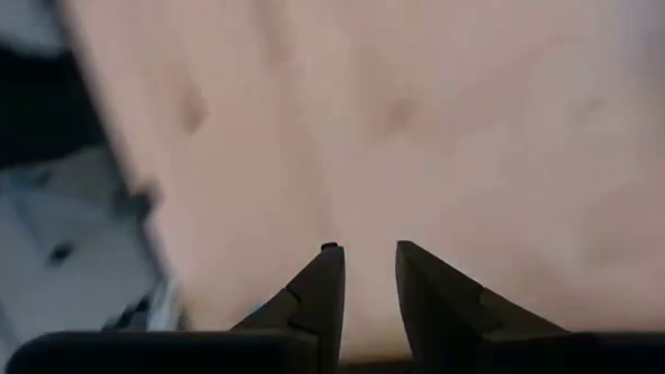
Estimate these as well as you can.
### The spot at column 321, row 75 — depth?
The depth of the spot at column 321, row 75 is 288mm.

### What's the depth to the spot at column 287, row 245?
The spot at column 287, row 245 appears at a camera distance of 327mm.

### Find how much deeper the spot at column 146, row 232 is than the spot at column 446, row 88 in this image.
In this image, the spot at column 146, row 232 is behind the spot at column 446, row 88 by roughly 75mm.

